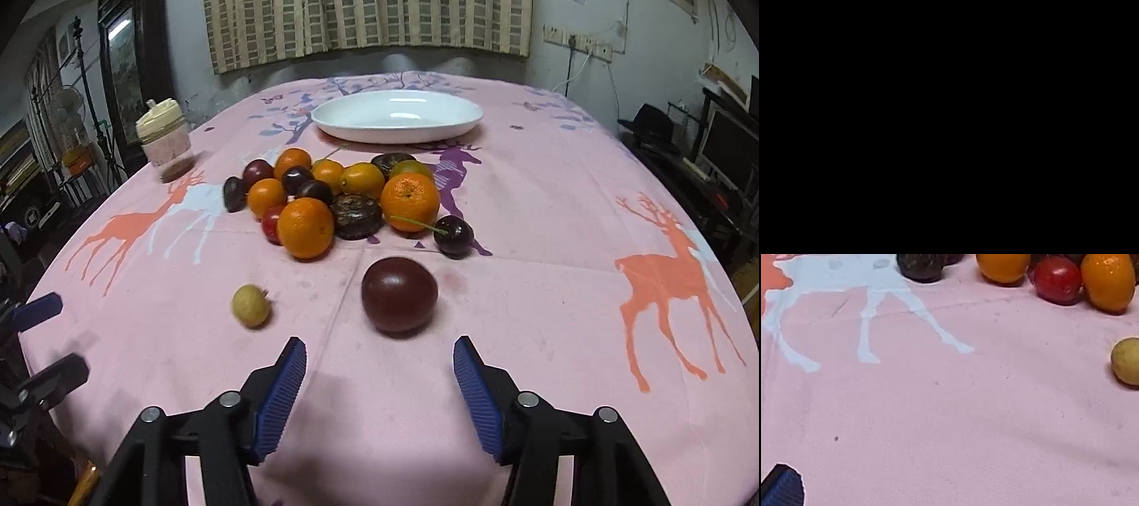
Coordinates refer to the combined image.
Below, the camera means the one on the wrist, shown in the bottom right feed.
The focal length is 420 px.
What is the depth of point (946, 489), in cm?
16.6
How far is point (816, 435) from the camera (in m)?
0.187
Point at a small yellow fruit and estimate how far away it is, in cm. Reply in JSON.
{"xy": [1134, 363], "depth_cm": 20.5}
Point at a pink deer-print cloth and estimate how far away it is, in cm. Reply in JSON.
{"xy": [911, 423], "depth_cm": 19.4}
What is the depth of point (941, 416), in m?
0.197
